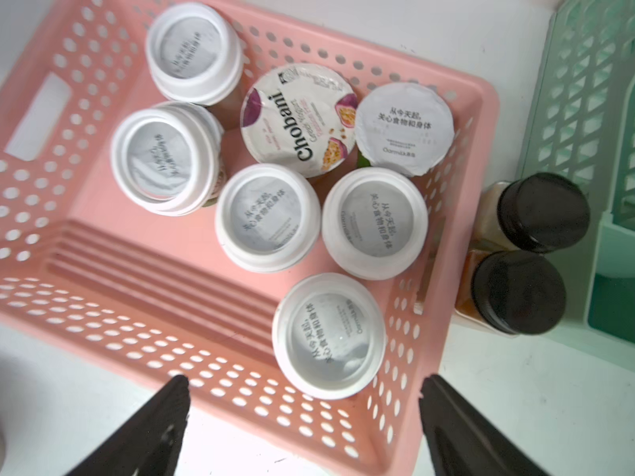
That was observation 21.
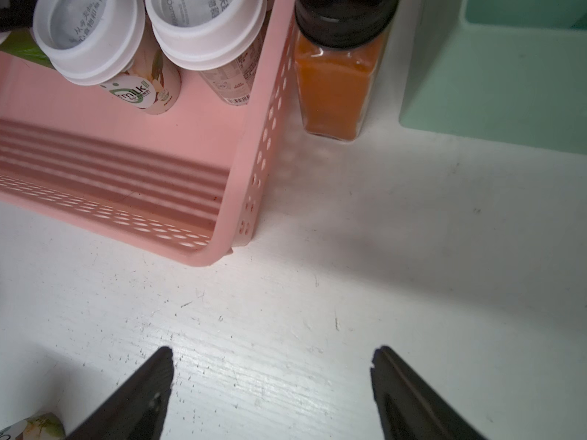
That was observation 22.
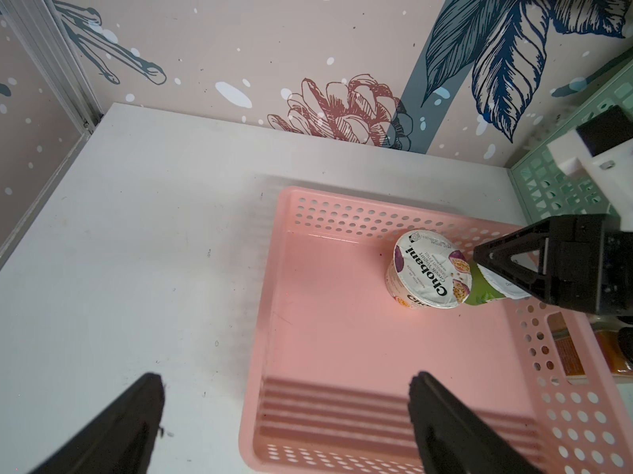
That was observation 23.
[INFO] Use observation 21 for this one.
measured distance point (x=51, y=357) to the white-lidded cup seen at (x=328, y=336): 252 mm
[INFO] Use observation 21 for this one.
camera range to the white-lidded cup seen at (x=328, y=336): 165 mm
